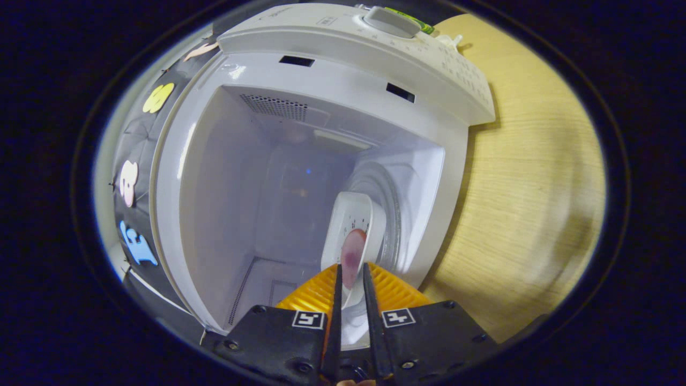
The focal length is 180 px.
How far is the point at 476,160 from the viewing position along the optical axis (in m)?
0.13

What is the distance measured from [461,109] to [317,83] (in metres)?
0.11

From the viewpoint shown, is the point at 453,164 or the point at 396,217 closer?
the point at 453,164

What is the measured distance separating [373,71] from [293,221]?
1.163 ft

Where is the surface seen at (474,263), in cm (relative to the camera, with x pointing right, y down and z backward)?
(11.2, 6.5, -10.5)

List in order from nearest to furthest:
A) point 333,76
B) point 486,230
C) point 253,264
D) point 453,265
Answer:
point 333,76 → point 486,230 → point 453,265 → point 253,264

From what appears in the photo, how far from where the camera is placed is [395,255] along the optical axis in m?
0.15

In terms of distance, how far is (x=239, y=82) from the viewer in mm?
70

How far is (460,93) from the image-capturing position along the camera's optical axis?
7.9 cm

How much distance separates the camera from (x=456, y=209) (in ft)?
0.47

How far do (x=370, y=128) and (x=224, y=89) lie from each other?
11.9 cm

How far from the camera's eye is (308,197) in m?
0.37

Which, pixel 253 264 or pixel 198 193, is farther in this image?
pixel 253 264

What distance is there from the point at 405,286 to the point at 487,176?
4.96 inches

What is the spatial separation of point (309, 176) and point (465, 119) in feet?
1.02

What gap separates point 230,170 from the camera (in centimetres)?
14.8

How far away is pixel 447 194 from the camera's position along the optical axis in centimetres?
12.2

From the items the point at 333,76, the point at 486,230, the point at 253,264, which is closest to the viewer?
the point at 333,76

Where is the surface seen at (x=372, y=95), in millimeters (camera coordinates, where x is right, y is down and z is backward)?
(18, -75, -92)

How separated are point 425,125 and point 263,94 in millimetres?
117

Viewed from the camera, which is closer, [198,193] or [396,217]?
[198,193]

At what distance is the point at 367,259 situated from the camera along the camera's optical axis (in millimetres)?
136

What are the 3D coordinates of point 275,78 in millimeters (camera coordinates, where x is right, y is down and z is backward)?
(-43, -83, -75)
